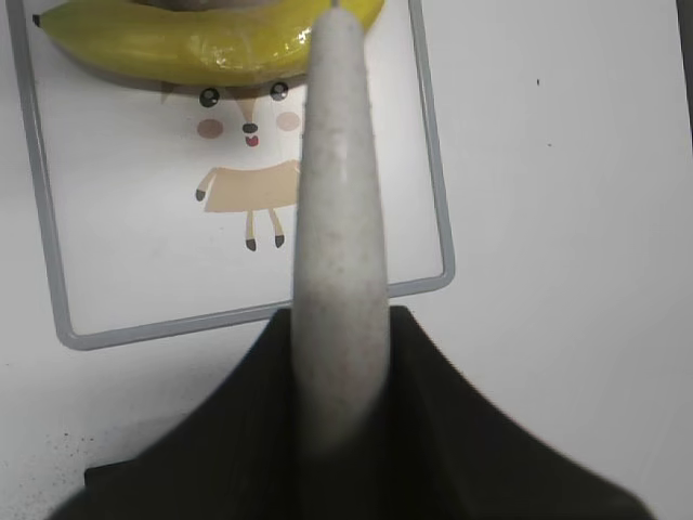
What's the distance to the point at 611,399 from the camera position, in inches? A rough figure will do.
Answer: Close to 14 in.
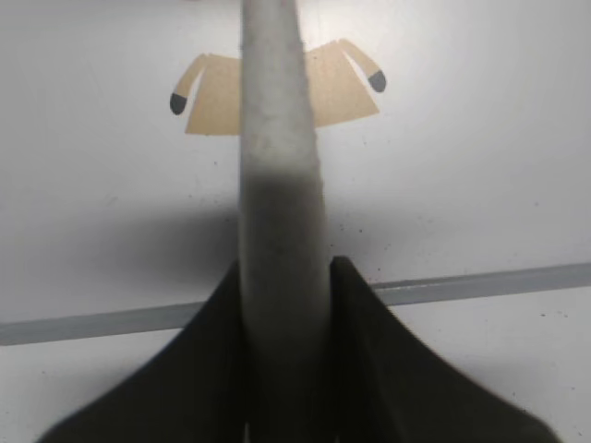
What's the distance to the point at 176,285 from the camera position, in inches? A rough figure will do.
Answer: Close to 6 in.
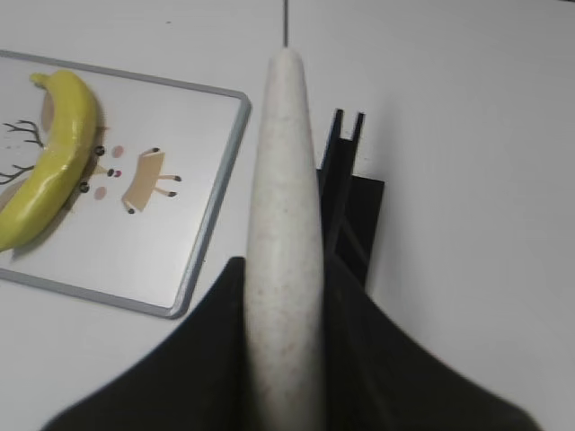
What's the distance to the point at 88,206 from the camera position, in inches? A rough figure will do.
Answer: Close to 16 in.
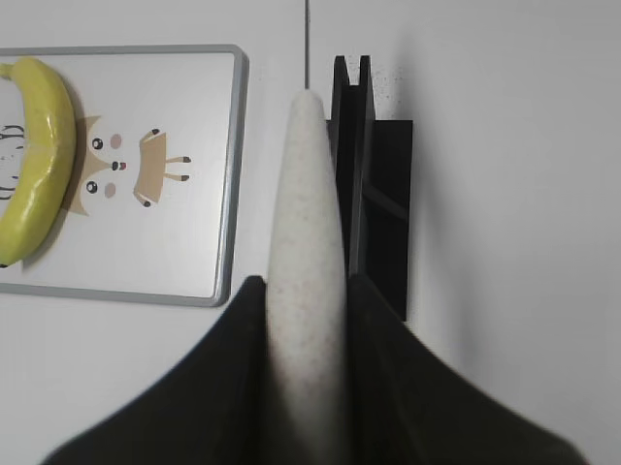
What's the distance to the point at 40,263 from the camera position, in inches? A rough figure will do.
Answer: Close to 16 in.
